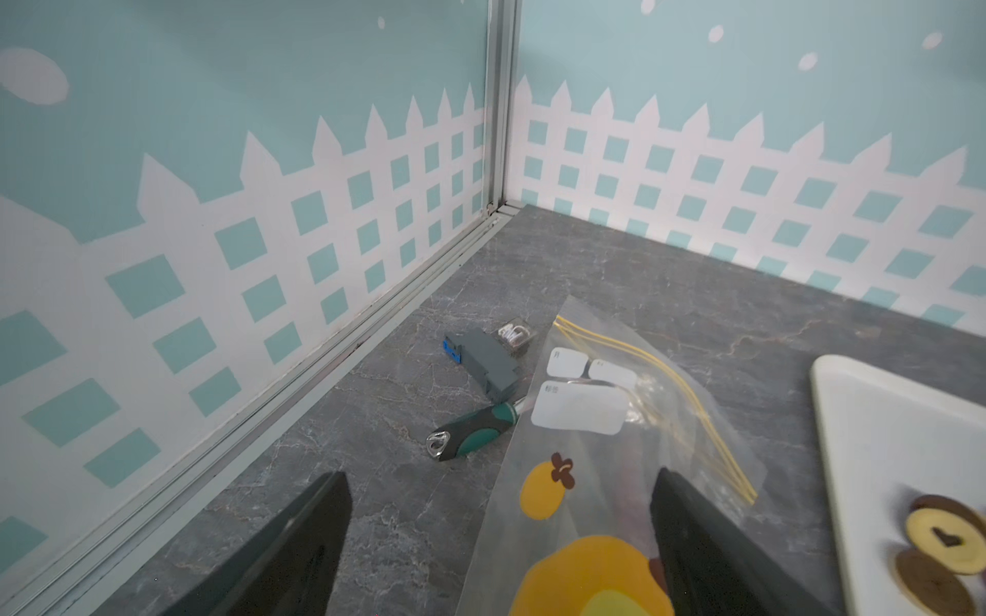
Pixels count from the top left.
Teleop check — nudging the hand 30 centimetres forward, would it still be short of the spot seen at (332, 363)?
no
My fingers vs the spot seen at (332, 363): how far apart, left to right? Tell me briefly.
14.5 centimetres left.
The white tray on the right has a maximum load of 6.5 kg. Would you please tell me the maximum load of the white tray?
The maximum load of the white tray is 6.5 kg.
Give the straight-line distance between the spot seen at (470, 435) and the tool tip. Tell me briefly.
About 13.8 centimetres.
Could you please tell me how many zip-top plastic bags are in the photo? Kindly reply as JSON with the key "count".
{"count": 1}
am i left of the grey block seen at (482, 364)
no
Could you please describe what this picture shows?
A dark grey tabletop holds a clear zip-top bag with yellow designs, a green and black handled tool, a small grey object and a white tray with round cookie-like items, in front of pale blue panels with a white picket fence pattern.
